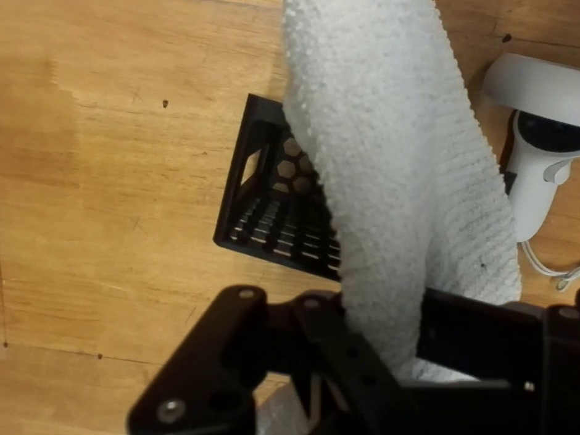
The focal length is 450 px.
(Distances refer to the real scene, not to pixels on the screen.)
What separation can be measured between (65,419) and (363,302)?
16.27 inches

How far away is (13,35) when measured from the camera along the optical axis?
0.349m

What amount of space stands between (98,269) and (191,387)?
0.331 metres

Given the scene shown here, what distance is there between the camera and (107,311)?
40.0 cm

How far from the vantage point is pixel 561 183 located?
12.32 inches

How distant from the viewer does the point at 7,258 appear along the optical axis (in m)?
0.396

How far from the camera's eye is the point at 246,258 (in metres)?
0.377

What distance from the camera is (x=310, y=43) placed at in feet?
0.463

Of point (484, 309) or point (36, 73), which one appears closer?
point (484, 309)

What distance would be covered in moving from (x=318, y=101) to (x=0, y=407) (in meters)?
0.460

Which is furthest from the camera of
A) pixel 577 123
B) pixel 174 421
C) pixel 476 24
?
pixel 476 24

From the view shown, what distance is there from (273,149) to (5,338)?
0.299m

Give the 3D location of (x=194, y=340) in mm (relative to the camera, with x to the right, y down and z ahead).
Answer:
(-23, 29, 109)

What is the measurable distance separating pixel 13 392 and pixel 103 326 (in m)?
0.117

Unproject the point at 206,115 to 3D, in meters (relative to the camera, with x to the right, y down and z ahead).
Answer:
(-0.064, -0.079, 0.351)

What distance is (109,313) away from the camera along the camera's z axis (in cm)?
40.0

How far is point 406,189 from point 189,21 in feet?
0.863

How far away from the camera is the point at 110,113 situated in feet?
1.173

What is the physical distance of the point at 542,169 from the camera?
30.5 centimetres

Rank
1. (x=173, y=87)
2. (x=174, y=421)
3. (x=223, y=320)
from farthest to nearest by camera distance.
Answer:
(x=173, y=87) > (x=223, y=320) > (x=174, y=421)

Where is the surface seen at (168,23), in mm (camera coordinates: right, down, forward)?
(-90, -143, 338)

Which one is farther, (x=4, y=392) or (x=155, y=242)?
(x=4, y=392)

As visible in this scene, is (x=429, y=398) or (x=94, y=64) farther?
(x=94, y=64)
